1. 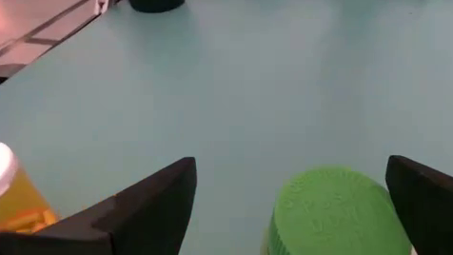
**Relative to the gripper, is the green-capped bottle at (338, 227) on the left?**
no

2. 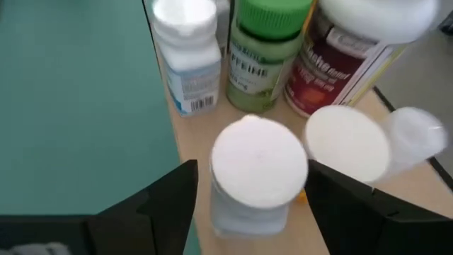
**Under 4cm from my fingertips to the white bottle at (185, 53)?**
no

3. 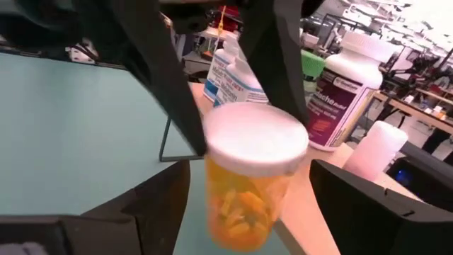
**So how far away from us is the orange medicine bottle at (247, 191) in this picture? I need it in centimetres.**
9.6cm

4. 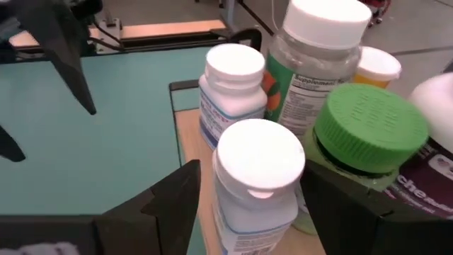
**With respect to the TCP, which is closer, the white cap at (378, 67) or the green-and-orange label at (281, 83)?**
the green-and-orange label

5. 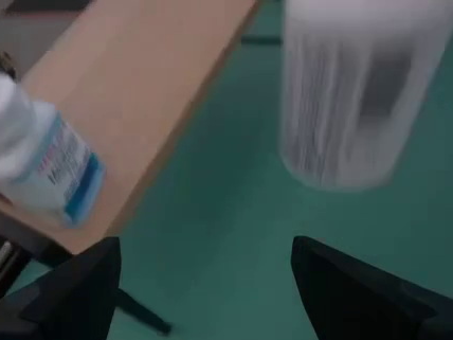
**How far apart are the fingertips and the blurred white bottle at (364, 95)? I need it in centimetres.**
9.2cm

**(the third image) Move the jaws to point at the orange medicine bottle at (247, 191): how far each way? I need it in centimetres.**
left by 0.2cm, down by 0.3cm

